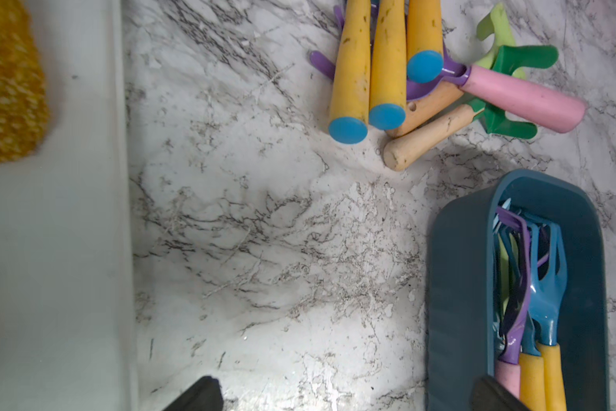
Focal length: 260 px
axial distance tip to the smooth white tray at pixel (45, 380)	1.5 centimetres
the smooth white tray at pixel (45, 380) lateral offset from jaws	Left 12.9 centimetres
